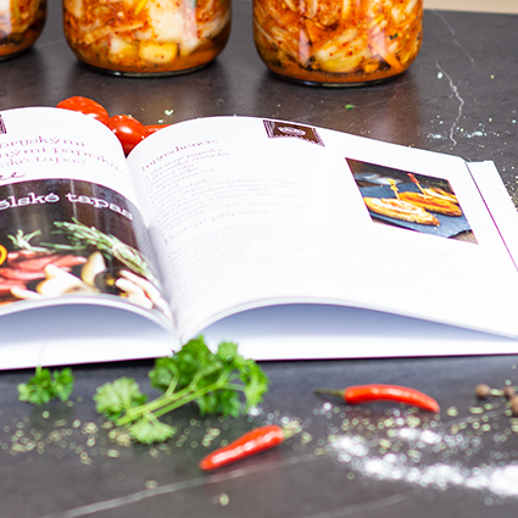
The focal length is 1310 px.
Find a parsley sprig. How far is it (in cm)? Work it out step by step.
Pixel: (184, 389)
Endpoints: (96, 411), (260, 368)
Span in the image = sqrt((260 - 96)**2 + (411 - 368)**2) = 170 px
Real span ~ 7.7 cm
Distance from the camera = focal length * real span / span in the image = 1310 * 7.7 / 170 = 59.3 cm
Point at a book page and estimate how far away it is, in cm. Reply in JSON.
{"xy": [319, 227], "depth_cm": 67.7}
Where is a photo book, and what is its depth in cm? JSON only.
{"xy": [146, 254], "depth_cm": 66.0}
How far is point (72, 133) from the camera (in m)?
0.73
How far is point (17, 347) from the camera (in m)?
0.62
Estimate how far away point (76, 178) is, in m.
0.69
